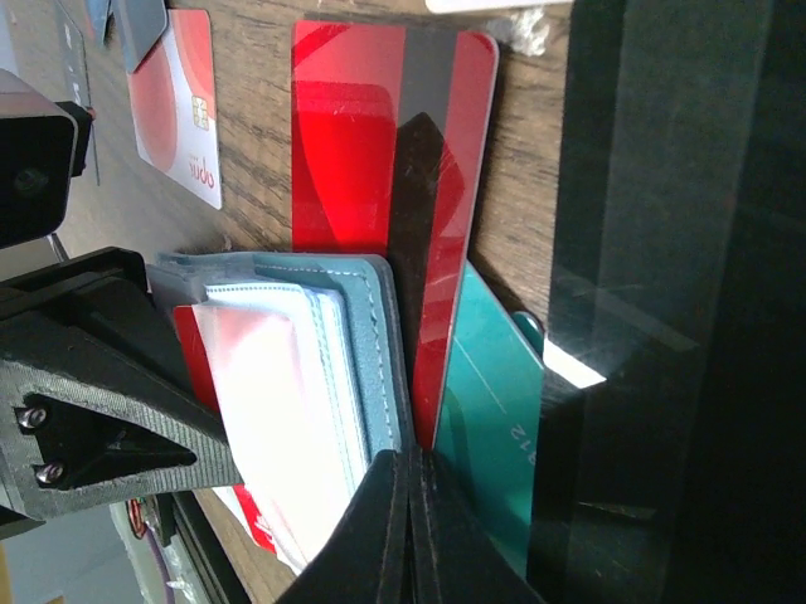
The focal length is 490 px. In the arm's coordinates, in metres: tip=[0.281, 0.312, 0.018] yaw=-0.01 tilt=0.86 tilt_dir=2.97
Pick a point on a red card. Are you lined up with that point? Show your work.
Red card: pixel (353, 151)
Spot straight below the gripper: (424, 470)
Offset right in the picture ≈ -0.019 m
Offset up in the picture ≈ 0.060 m
Picture right, in the arm's axes = (cos(yaw), sin(yaw)) = (cos(-0.01), sin(-0.01)) = (1.000, -0.010)
Picture up, in the arm's axes = (-sin(yaw), cos(yaw)) = (0.010, 1.000)
Move = offset right · picture right + offset up · picture up = -0.019 · (1.000, -0.010) + 0.060 · (0.010, 1.000) = (-0.018, 0.060) m
New position = tip + move = (0.281, 0.312) + (-0.018, 0.060) = (0.263, 0.372) m
Distance to move = √((-0.018)² + 0.060²) = 0.063 m
Lined up (within 0.02 m)? 0.063 ≥ 0.02, so no
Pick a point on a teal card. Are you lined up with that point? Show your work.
Teal card: pixel (485, 415)
Spot straight below the gripper: (424, 470)
Offset right in the picture ≈ 0.015 m
Offset up in the picture ≈ 0.019 m
Picture right, in the arm's axes = (cos(yaw), sin(yaw)) = (cos(-0.01), sin(-0.01)) = (1.000, -0.010)
Picture up, in the arm's axes = (-sin(yaw), cos(yaw)) = (0.010, 1.000)
Move = offset right · picture right + offset up · picture up = 0.015 · (1.000, -0.010) + 0.019 · (0.010, 1.000) = (0.015, 0.019) m
New position = tip + move = (0.281, 0.312) + (0.015, 0.019) = (0.296, 0.331) m
Distance to move = √(0.015² + 0.019²) = 0.024 m
Lined up (within 0.02 m)? 0.024 ≥ 0.02, so no
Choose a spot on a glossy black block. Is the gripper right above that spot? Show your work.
Glossy black block: pixel (680, 290)
Spot straight below the gripper: (424, 470)
Offset right in the picture ≈ 0.042 m
Offset up in the picture ≈ 0.046 m
Picture right, in the arm's axes = (cos(yaw), sin(yaw)) = (cos(-0.01), sin(-0.01)) = (1.000, -0.010)
Picture up, in the arm's axes = (-sin(yaw), cos(yaw)) = (0.010, 1.000)
Move = offset right · picture right + offset up · picture up = 0.042 · (1.000, -0.010) + 0.046 · (0.010, 1.000) = (0.042, 0.046) m
New position = tip + move = (0.281, 0.312) + (0.042, 0.046) = (0.323, 0.358) m
Distance to move = √(0.042² + 0.046²) = 0.062 m
Lined up (within 0.02 m)? 0.062 ≥ 0.02, so no
